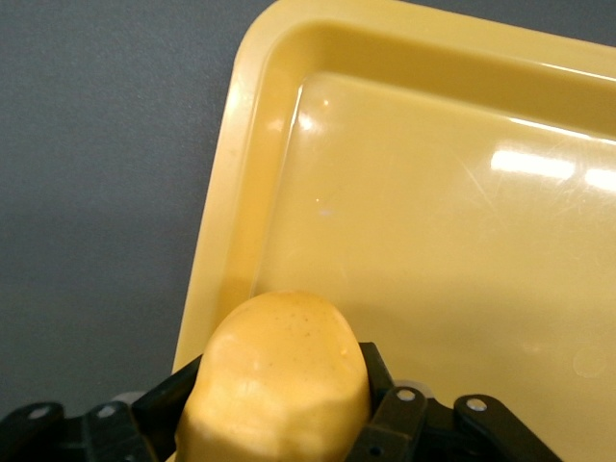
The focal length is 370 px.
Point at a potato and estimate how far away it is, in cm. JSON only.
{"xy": [281, 395], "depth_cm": 10.7}
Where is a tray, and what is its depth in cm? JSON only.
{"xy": [414, 172], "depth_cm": 18.1}
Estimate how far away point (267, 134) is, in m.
0.17
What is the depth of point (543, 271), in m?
0.18
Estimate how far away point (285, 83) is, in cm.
17.0
